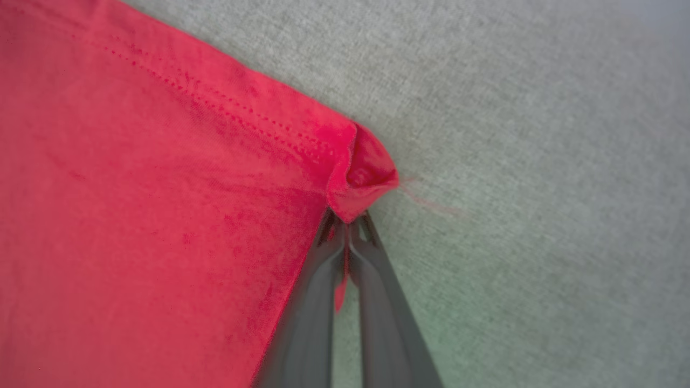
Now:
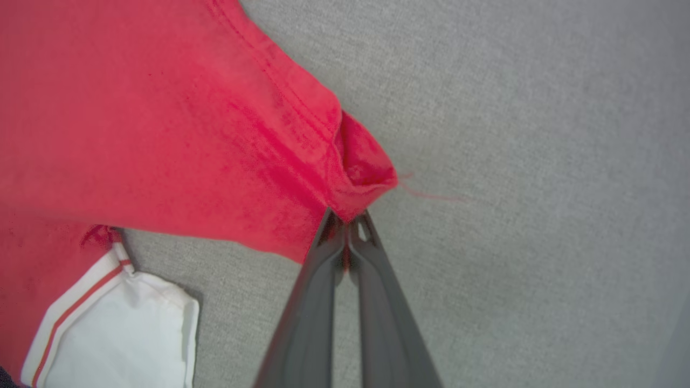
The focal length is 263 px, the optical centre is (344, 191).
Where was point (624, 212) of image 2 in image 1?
out of view
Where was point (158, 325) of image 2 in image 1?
out of view
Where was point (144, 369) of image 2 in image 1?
out of view
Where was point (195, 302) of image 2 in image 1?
out of view
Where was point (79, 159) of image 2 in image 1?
out of view
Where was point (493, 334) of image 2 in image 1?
out of view
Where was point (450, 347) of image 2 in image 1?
out of view
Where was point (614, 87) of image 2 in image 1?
out of view
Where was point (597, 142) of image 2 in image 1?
out of view
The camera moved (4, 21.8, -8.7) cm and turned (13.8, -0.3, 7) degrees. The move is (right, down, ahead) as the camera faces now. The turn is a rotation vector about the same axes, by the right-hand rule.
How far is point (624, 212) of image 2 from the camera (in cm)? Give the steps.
Same point in image 1: out of view, so can't triangulate
Depth ≈ 18.0 cm
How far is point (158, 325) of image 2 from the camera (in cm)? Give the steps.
Same point in image 1: out of view, so can't triangulate
Depth ≈ 15.6 cm
